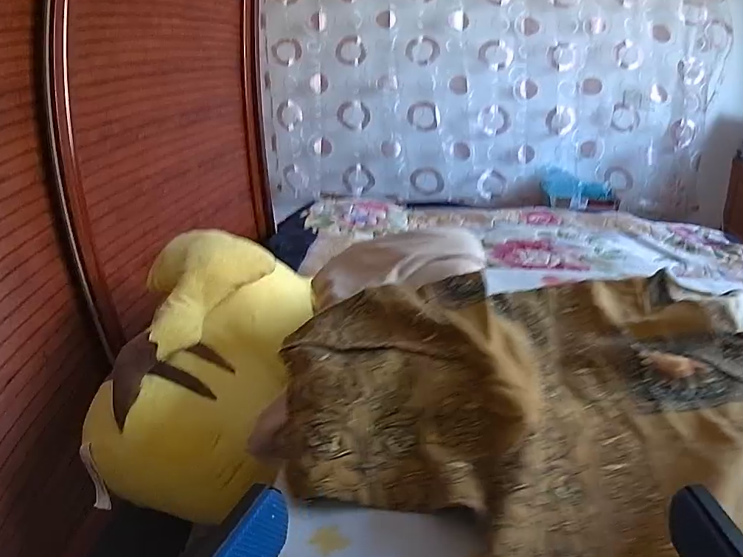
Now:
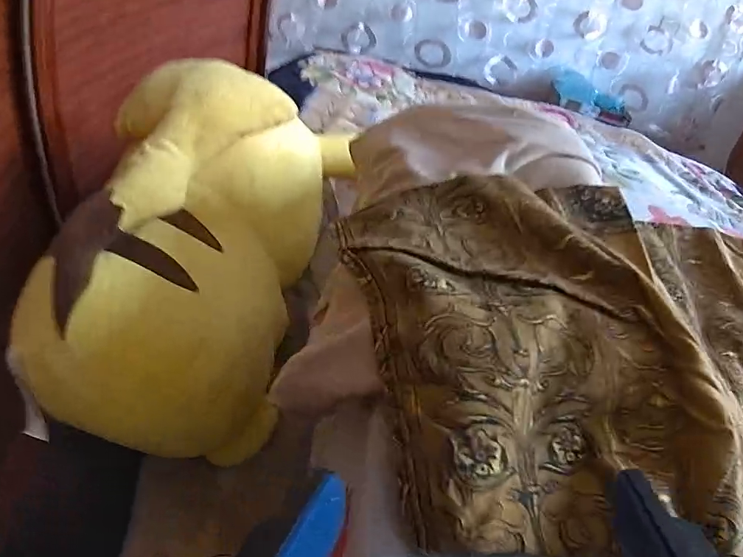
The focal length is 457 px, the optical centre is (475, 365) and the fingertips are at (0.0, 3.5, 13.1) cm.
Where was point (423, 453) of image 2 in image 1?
[295, 442]
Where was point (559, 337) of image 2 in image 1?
[394, 376]
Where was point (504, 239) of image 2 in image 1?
[383, 326]
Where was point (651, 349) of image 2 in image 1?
[465, 373]
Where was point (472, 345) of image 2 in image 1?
[328, 384]
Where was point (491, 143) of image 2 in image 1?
[389, 264]
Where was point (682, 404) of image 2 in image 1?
[486, 405]
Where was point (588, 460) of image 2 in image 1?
[415, 450]
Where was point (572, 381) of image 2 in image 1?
[400, 400]
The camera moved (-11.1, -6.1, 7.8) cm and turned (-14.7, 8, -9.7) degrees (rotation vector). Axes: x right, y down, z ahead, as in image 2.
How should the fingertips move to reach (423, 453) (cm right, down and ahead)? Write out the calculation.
Match in image 1: (295, 442)
Lens distortion: too large to triangulate
Estimated depth ≈ 13.6 cm
Right of the camera = (x - centre x) × depth / focal length = (423 - 475) × 13.6 / 457 = -1.5 cm
Down from the camera = (y - centre y) × depth / focal length = (453 - 365) × 13.6 / 457 = 2.6 cm
From the fingertips = (right, down, depth) - fingertips = (-1.5, 2.6, 13.6) - (0.0, 3.5, 13.1) = (-1.5, -0.9, 0.5) cm
Is that point where the fingertips would close? maybe
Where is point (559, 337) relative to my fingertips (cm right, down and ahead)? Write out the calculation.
Match in image 1: (394, 376)
Lens distortion: small
With the camera's turn undone = (394, 376) rotated by (14.7, -8, 9.7) degrees = (332, 235)
Parallax in x = 332 - 559 = -227 px
Pixels from centre = 332 - 475 = -143 px
Depth = (focal length × move right - pixels from centre × move ahead) / parallax = (457 × (-11.1) - (-143) × 7.8) / (-227) = (-5072.7 - (-1115.4)) / (-227) = -3957.3 / (-227) = 17.4 cm
Right of the camera = (x - centre x) × depth / focal length = (559 - 475) × 17.4 / 457 = 3.2 cm
Down from the camera = (y - centre y) × depth / focal length = (337 - 365) × 17.4 / 457 = -1.1 cm
From the fingertips = (right, down, depth) - fingertips = (3.2, -1.1, 17.4) - (0.0, 3.5, 13.1) = (3.2, -4.6, 4.3) cm
Is that point where the fingertips would close? no
